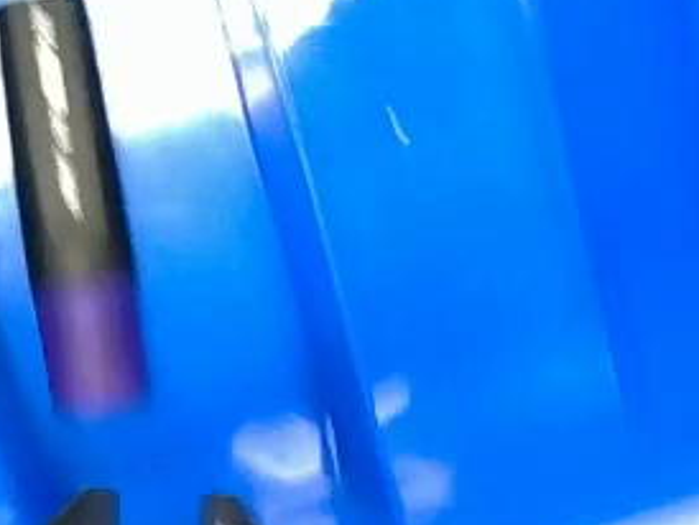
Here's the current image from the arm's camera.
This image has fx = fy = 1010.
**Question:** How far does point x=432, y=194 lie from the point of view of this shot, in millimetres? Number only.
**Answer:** 282

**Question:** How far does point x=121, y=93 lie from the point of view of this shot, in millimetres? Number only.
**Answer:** 263

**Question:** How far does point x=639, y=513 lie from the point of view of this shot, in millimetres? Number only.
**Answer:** 211

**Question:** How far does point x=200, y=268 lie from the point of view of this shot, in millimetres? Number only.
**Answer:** 268

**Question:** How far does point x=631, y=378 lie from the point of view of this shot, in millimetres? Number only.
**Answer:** 287

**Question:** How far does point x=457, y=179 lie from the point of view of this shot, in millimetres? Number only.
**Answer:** 283

